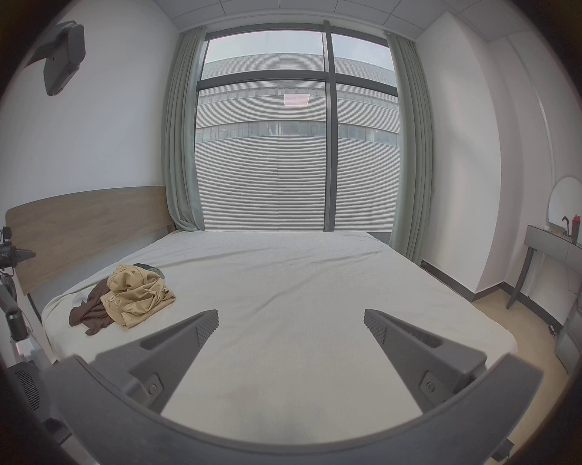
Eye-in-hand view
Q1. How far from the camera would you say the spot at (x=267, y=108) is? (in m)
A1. Its depth is about 1.30 meters.

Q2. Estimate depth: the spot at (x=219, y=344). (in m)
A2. It's about 0.35 meters away.

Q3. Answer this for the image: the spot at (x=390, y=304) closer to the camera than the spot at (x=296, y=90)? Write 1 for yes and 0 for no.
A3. 1

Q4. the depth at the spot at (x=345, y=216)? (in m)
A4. The camera is 1.50 meters from the spot at (x=345, y=216).

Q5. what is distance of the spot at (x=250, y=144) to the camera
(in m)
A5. Maybe 1.38 meters.

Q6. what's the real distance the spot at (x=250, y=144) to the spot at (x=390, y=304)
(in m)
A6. Straight line: 1.62 meters.

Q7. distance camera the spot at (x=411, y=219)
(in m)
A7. I'd estimate 1.35 meters.

